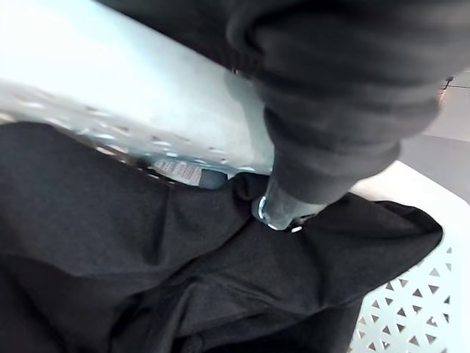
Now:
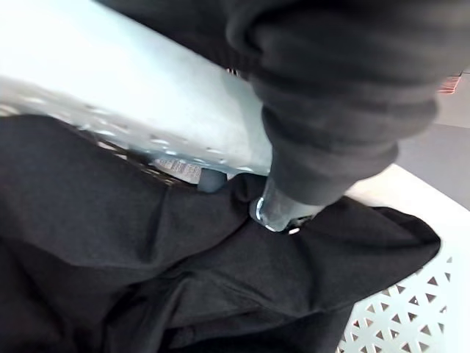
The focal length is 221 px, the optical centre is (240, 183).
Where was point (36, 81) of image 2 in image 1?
moved
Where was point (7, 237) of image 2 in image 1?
moved
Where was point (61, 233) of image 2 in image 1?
moved
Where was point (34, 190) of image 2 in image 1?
moved
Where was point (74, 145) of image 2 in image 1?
moved
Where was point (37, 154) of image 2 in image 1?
moved
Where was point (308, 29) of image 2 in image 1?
on the gripper
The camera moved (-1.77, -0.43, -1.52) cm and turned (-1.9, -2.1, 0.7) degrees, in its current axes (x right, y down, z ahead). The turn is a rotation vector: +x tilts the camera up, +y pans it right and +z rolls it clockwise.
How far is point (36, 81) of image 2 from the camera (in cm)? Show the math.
In image 1: it moved, so can't triangulate
Estimated depth: about 6.6 cm
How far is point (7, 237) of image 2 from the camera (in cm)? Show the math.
In image 1: it moved, so can't triangulate
Estimated depth: about 8.9 cm
